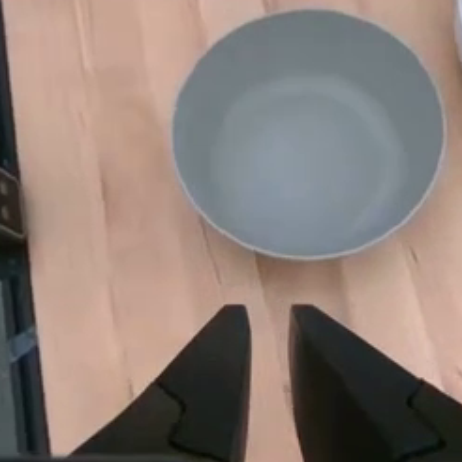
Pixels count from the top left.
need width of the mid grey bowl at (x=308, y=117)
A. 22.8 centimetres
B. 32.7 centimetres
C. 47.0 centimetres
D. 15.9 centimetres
D

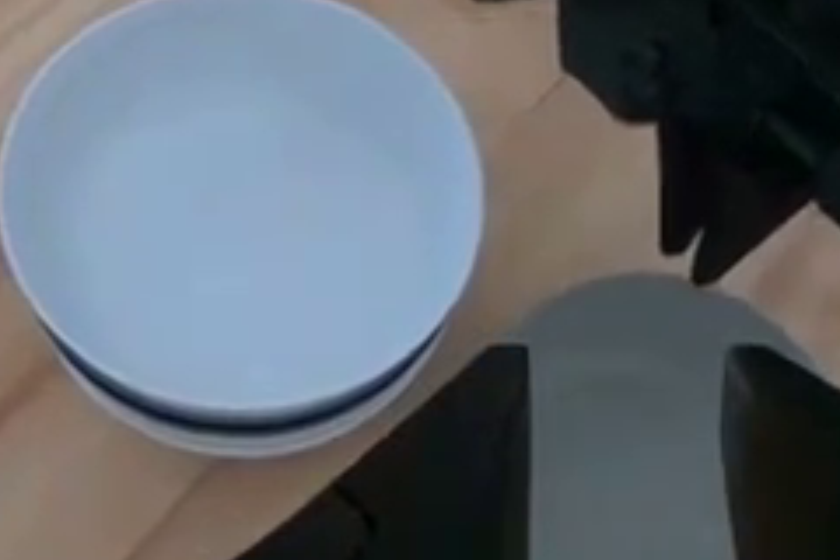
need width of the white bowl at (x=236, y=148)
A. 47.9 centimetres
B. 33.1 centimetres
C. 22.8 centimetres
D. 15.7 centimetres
D

